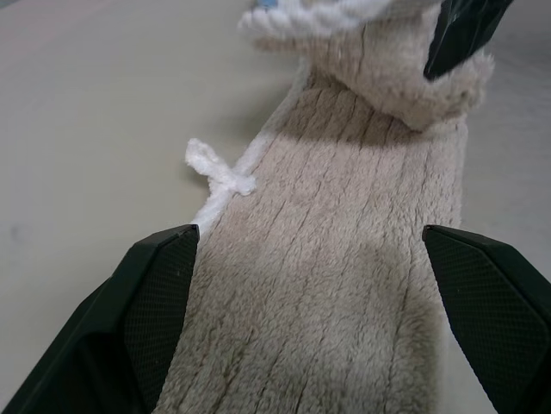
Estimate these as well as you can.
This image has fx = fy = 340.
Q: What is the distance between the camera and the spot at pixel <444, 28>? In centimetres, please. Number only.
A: 12.5
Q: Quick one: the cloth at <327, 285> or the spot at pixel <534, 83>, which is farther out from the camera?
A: spot at pixel <534, 83>
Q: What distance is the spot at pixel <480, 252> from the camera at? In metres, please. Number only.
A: 0.075
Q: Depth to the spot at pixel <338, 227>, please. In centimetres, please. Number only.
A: 13.9
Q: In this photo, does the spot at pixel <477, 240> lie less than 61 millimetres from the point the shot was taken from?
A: No
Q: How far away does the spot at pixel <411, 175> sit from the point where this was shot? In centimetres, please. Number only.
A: 15.9
